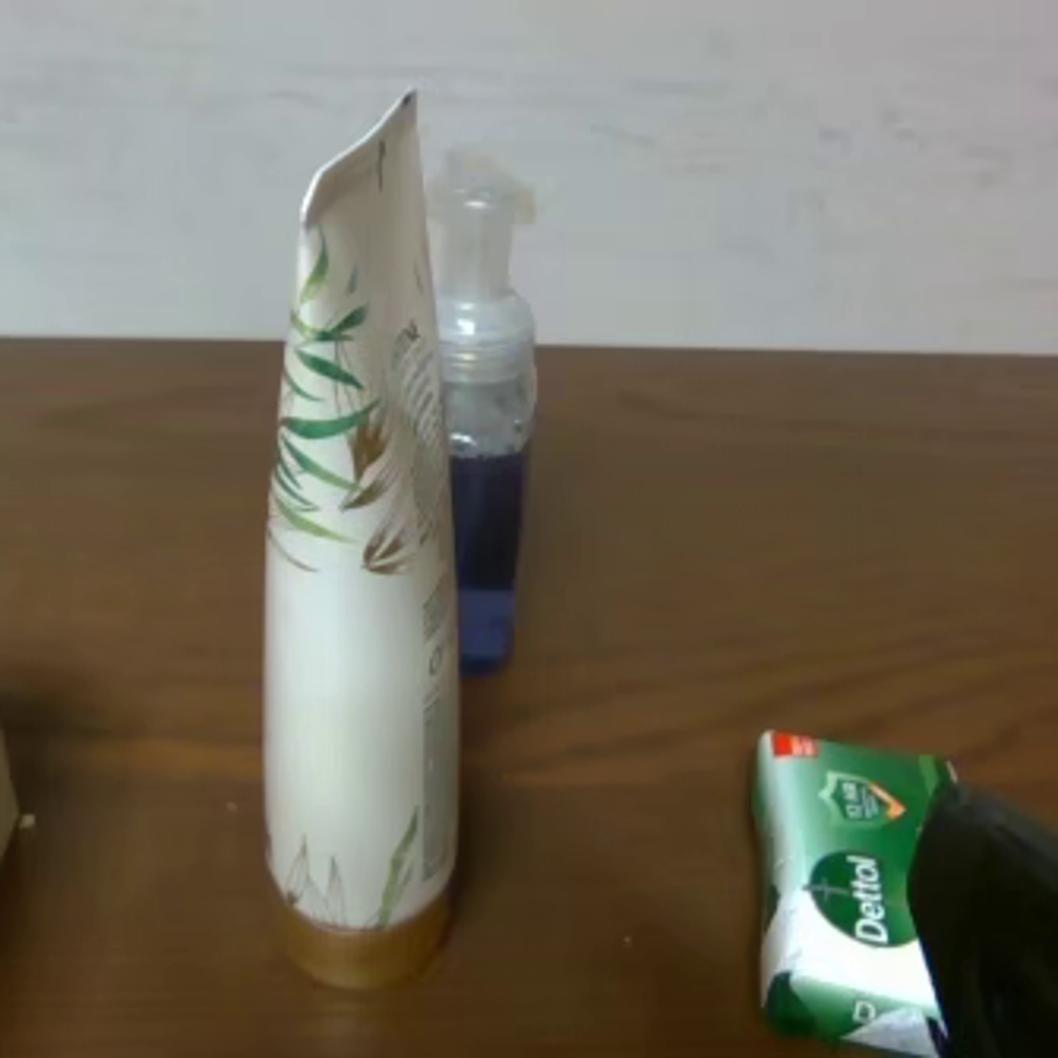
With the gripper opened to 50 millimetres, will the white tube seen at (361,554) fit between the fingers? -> yes
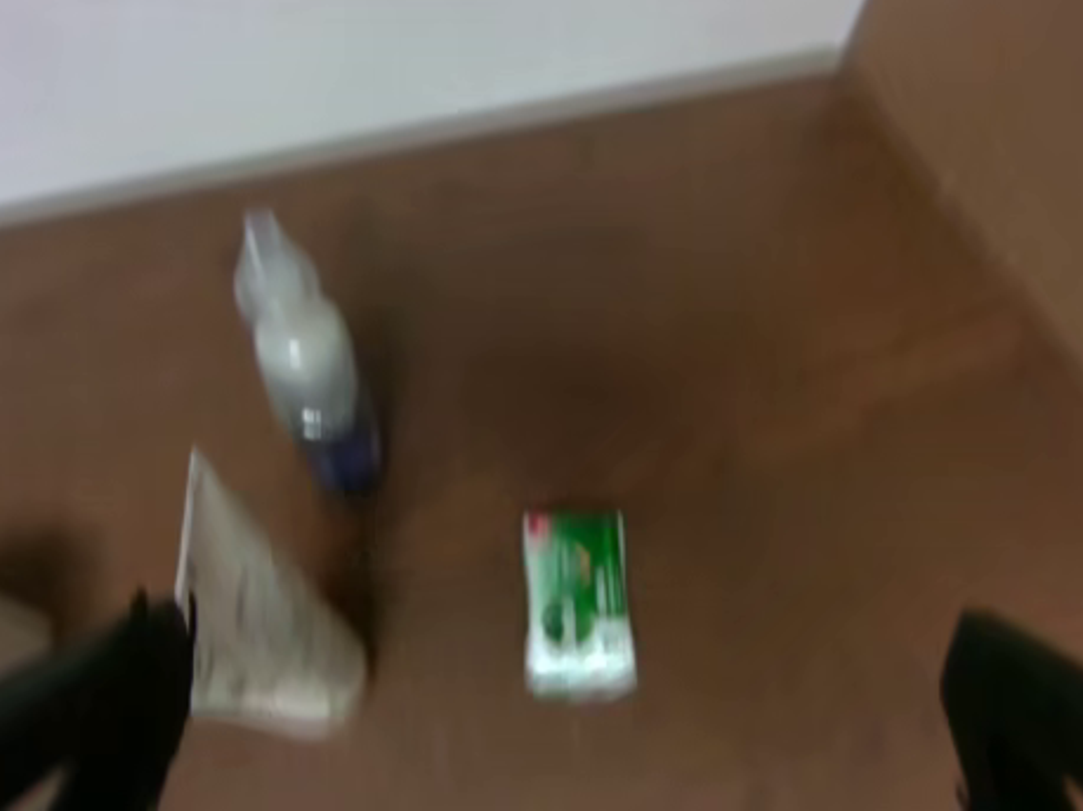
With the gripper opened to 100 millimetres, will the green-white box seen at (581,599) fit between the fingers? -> yes
